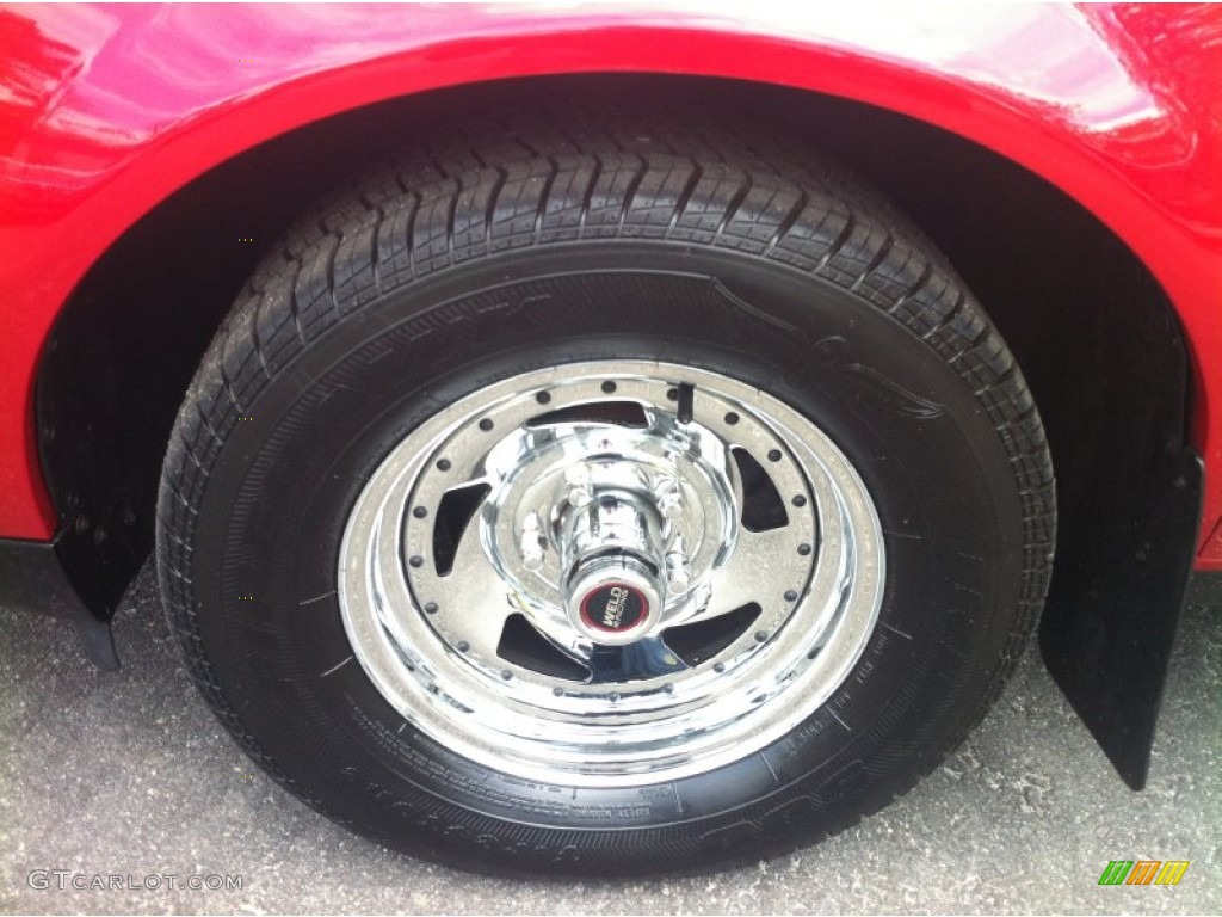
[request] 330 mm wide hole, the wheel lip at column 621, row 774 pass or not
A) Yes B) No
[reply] B
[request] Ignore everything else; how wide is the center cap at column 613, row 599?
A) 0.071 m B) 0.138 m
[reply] A
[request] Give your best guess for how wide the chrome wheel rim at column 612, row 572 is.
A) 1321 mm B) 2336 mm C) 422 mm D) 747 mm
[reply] C
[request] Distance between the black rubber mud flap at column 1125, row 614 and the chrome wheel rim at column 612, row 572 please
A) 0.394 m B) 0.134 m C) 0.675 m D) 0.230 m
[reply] A
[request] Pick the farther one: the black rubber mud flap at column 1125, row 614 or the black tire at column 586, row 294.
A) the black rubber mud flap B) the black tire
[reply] A
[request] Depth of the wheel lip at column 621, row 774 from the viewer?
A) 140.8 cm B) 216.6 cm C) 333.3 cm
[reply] A
